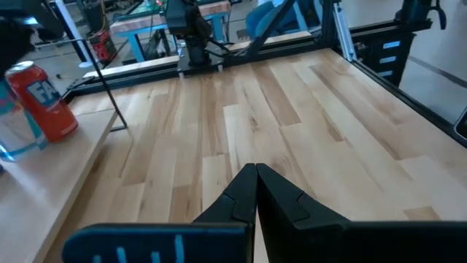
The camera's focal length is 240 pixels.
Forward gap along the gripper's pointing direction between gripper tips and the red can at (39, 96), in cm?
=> 25.2 cm ahead.
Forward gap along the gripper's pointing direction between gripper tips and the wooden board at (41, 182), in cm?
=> 18.3 cm ahead.
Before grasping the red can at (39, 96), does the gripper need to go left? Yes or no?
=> Yes.
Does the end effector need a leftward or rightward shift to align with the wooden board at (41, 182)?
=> I'm going with left.
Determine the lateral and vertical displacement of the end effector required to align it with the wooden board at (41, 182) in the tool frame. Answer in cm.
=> Move the gripper 27.8 cm left and 11.8 cm down.
